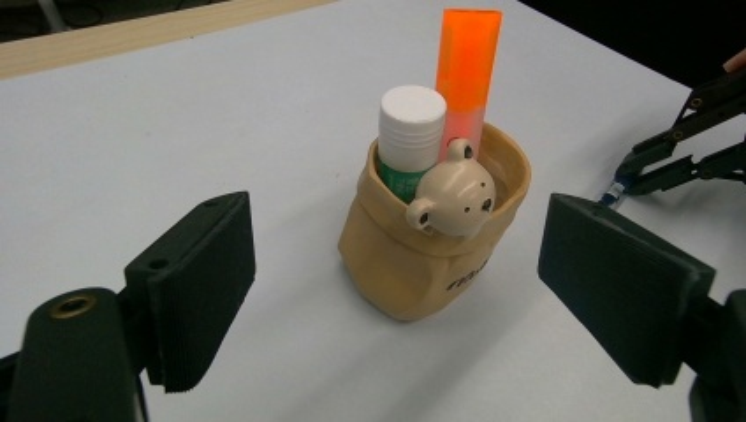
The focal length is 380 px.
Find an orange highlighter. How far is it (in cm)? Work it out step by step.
Position in the image: (470, 30)
Endpoints: (437, 81), (488, 87)
Size in the image = √((488 - 437)² + (87 - 81)²) = 51 px
True size ≈ 2.2 cm
Depth = focal length × true size / size in the image = 380 × 2.2 / 51 = 16.4 cm
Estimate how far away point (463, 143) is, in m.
0.13
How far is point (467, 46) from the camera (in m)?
0.16
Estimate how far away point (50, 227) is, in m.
0.21
